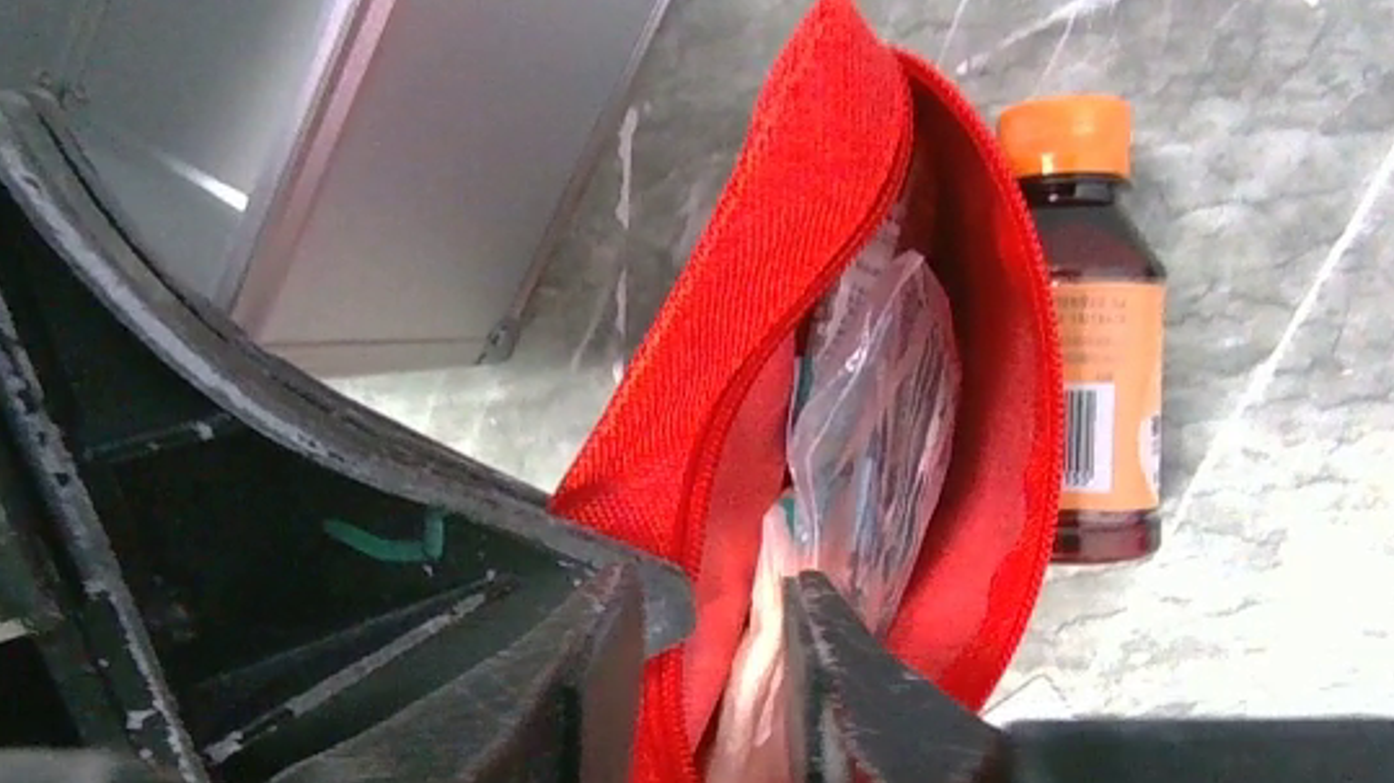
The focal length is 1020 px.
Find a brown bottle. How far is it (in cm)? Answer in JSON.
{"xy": [1100, 344], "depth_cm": 21.0}
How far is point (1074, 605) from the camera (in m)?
0.259
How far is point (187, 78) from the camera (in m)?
0.283
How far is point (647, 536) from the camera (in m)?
0.169
